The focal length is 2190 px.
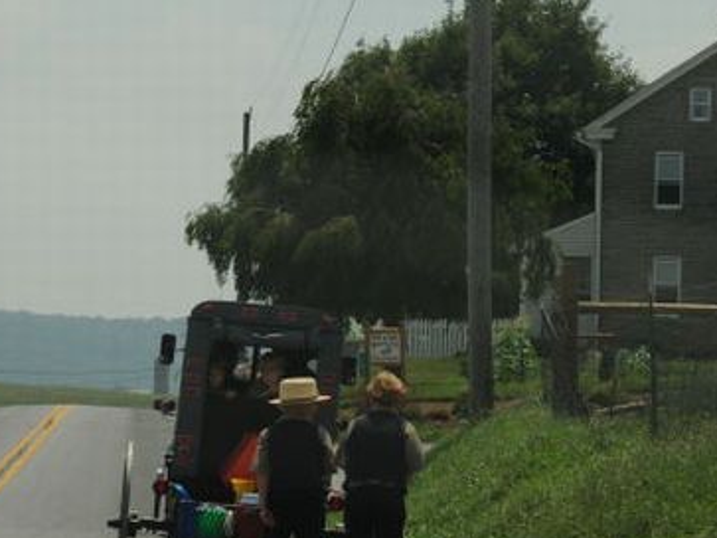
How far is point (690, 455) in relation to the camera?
58.9 ft

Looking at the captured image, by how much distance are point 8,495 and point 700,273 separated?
2922 centimetres

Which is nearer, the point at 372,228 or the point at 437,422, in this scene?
the point at 437,422

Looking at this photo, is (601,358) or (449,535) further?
(601,358)

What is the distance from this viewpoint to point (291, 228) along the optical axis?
47588 millimetres

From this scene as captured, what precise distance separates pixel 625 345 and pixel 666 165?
28.7 metres

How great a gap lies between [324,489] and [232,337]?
351 centimetres

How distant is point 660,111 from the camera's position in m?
54.4

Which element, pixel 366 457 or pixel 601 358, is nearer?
pixel 366 457

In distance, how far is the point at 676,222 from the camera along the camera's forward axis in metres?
54.6

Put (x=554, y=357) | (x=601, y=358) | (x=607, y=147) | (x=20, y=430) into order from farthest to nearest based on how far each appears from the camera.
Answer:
(x=607, y=147), (x=20, y=430), (x=601, y=358), (x=554, y=357)

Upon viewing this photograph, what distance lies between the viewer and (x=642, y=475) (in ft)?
59.0

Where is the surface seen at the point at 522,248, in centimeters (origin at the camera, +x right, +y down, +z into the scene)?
(373, -47, 4984)

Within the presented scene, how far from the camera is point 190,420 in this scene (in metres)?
17.5

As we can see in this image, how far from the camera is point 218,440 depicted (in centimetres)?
1781

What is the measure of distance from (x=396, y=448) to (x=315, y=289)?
33437 mm

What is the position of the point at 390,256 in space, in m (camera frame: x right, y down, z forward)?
(0.67, -0.27, 46.52)

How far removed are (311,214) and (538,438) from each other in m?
24.3

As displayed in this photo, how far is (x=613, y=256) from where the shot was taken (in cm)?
5466

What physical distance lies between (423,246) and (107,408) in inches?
624

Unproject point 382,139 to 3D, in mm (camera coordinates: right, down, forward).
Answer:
(509, -2772, 46996)

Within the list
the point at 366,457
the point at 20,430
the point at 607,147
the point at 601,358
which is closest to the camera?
the point at 366,457

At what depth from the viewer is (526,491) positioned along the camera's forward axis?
67.7 ft
